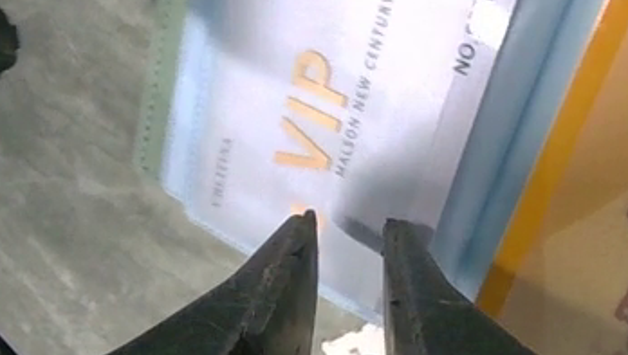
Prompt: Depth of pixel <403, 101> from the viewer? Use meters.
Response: 0.142 m.

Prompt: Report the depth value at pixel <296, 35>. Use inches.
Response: 5.9 in.

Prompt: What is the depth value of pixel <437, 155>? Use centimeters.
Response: 14.3 cm.

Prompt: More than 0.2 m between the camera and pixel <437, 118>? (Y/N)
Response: N.

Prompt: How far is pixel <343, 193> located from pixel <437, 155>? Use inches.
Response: 0.9 in.

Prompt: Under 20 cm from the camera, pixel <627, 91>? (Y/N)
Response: Y.

